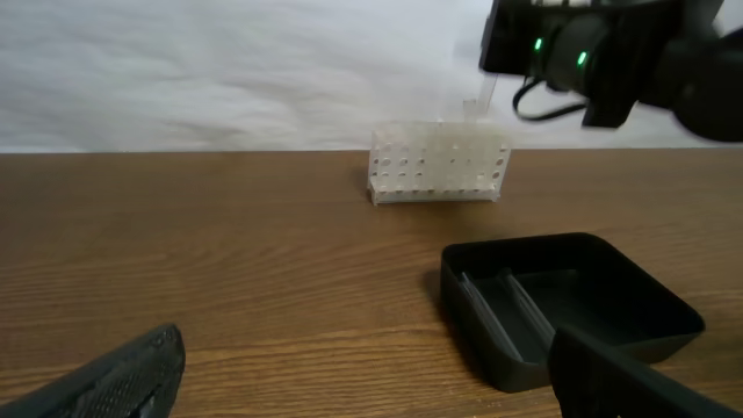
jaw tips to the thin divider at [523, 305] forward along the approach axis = 21.2 cm
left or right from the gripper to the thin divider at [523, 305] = Right
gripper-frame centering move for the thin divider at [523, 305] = Right by 13.6 cm, down by 16.3 cm
